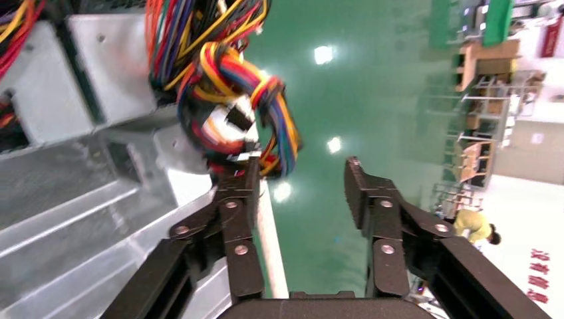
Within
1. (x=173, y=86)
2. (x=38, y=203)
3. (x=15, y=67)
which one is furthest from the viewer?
(x=38, y=203)

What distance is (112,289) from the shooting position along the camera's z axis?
330 mm

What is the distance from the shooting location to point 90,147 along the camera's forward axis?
28.8 centimetres

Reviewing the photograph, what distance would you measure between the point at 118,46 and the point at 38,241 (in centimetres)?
22.1

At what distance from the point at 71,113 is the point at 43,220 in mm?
165

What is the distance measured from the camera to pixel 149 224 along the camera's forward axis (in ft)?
1.141

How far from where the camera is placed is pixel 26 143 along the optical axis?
0.149 metres

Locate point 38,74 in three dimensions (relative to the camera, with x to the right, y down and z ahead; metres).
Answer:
(-0.124, -0.045, 0.145)

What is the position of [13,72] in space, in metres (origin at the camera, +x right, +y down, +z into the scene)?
(-0.130, -0.043, 0.138)

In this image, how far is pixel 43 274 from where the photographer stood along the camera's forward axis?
27.9 centimetres

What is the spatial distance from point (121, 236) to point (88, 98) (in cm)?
21.3

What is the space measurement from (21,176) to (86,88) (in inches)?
6.13

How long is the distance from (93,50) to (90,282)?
239 millimetres

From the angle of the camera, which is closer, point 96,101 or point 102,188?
point 96,101

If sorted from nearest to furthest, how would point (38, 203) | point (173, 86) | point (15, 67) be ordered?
1. point (15, 67)
2. point (173, 86)
3. point (38, 203)

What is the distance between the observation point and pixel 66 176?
27.7 cm

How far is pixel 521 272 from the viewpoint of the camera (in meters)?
4.828

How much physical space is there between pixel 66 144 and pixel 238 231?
26.1 centimetres

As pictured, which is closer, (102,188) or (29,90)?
(29,90)

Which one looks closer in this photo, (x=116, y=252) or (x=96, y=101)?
(x=96, y=101)

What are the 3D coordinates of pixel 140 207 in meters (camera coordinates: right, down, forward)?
(-0.168, 0.052, 0.337)

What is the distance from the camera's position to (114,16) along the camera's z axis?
0.556ft

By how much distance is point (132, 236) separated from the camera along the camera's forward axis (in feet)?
1.097
